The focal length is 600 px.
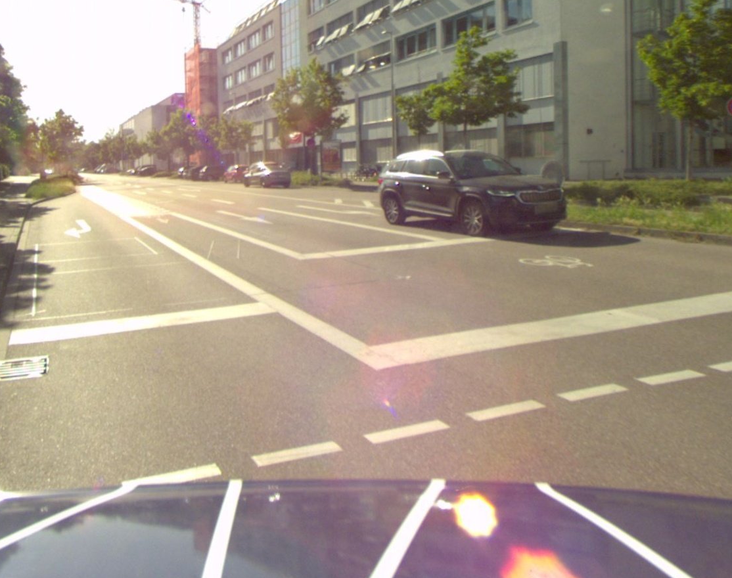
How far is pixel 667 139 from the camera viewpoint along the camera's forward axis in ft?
117

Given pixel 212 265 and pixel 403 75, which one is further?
pixel 403 75

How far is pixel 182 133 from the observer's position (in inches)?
2492

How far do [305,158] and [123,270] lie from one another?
1977 inches

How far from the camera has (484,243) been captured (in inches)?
479

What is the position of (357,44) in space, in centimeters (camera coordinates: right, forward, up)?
(-83, 4720, 1975)

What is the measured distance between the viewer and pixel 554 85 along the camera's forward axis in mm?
31945

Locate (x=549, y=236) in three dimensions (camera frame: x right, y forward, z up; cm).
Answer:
(340, 1278, 111)

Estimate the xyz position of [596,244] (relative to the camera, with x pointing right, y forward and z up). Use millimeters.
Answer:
(3883, 11732, 883)

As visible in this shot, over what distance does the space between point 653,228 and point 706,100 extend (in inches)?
449

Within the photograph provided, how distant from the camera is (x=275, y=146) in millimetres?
65003

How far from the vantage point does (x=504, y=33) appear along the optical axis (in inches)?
1336

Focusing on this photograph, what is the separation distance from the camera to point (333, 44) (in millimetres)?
50620

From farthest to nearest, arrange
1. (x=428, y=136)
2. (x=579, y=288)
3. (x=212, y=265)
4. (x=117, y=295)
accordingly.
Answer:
(x=428, y=136) > (x=212, y=265) > (x=579, y=288) > (x=117, y=295)

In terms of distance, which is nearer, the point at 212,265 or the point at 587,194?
the point at 212,265

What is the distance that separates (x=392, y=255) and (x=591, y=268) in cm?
303

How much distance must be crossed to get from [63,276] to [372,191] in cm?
2299

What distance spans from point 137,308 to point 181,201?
60.9 ft

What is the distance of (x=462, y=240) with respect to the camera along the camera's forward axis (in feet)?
41.1

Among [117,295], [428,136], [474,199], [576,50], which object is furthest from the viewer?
[428,136]

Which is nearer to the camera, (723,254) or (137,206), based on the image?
(723,254)

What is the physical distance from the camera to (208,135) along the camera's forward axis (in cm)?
5779

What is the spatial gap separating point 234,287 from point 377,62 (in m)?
41.0
